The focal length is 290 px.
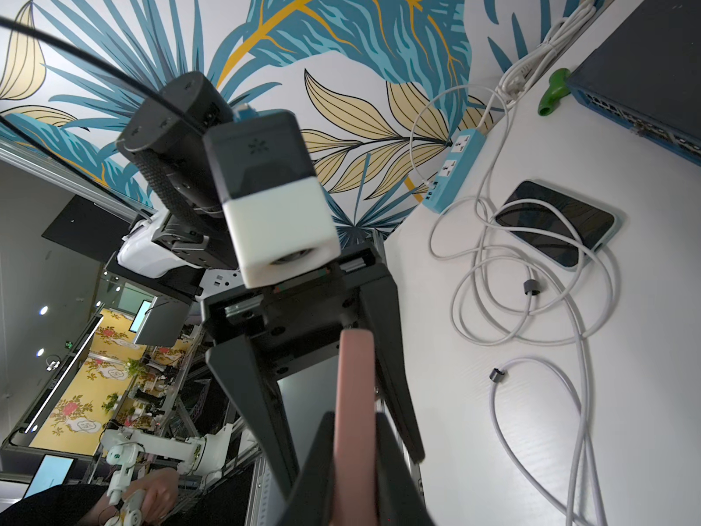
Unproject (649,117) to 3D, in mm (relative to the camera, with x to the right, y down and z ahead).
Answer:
(307, -139, 297)

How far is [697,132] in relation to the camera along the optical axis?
257mm

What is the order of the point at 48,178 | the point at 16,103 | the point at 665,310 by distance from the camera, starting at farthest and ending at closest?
1. the point at 48,178
2. the point at 16,103
3. the point at 665,310

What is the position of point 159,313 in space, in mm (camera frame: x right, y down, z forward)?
(-580, 142, 907)

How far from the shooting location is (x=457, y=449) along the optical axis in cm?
37.8

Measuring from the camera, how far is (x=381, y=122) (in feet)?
2.037

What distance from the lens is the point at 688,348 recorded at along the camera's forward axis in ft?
0.798

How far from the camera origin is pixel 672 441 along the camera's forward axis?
0.761 feet

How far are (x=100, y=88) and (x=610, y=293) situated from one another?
2.814 ft

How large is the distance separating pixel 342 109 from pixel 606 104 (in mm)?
426

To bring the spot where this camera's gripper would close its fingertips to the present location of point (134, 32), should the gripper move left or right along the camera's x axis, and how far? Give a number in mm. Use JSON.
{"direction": "left", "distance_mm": 371}

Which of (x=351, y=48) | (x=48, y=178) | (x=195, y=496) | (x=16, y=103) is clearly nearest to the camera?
(x=351, y=48)

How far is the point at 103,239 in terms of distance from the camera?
0.788m

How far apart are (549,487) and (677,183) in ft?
1.013

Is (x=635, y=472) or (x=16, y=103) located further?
(x=16, y=103)

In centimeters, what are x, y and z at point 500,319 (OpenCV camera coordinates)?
(20.3, 7.0, 39.5)

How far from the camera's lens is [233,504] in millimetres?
848

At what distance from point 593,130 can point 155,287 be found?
2.027 ft

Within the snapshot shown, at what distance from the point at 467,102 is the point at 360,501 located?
0.685 m

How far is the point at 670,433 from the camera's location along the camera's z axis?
0.769ft

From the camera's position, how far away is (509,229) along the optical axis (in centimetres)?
41.8

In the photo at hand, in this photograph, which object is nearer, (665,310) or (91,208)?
(665,310)

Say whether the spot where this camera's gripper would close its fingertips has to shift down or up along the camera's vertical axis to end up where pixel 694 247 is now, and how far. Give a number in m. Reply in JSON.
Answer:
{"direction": "up", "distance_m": 0.063}

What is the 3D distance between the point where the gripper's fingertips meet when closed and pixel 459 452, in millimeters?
356

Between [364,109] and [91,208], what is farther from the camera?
[91,208]

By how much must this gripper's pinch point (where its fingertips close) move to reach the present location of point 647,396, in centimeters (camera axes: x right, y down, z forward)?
(25.5, 5.8, 15.7)

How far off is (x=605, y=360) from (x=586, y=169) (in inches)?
8.91
